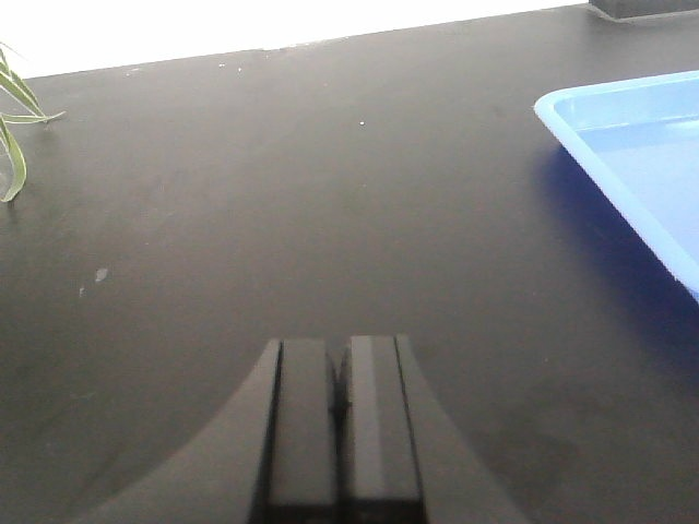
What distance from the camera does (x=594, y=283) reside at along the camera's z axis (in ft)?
0.992

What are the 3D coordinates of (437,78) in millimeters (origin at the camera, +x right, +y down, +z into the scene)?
(109, -176, 591)

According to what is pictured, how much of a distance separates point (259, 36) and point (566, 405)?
65.8 centimetres

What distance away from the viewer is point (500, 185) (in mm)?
398

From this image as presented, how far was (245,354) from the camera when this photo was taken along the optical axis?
0.295m

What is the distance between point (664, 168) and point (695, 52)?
0.261m

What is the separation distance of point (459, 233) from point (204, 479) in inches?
12.08

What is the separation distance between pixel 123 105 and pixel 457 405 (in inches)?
21.77

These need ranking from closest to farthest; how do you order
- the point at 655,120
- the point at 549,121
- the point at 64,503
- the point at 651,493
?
the point at 651,493 → the point at 64,503 → the point at 549,121 → the point at 655,120

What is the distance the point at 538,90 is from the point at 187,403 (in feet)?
1.430

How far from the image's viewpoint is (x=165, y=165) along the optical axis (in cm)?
50.2

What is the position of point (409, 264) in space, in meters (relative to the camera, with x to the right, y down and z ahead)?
(0.045, 0.016, 0.338)

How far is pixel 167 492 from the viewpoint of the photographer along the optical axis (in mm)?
65

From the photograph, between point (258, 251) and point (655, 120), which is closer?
point (258, 251)

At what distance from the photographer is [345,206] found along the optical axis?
1.324ft

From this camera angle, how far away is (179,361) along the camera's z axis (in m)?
0.297

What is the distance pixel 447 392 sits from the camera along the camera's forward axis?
25.7 cm

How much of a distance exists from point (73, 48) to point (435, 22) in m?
0.507

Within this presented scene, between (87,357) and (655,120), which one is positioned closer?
(87,357)

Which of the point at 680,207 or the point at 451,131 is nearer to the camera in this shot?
the point at 680,207

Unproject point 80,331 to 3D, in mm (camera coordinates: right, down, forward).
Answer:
(-156, 56, 328)

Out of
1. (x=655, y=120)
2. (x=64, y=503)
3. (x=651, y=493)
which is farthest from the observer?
(x=655, y=120)

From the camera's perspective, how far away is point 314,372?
9.7 centimetres
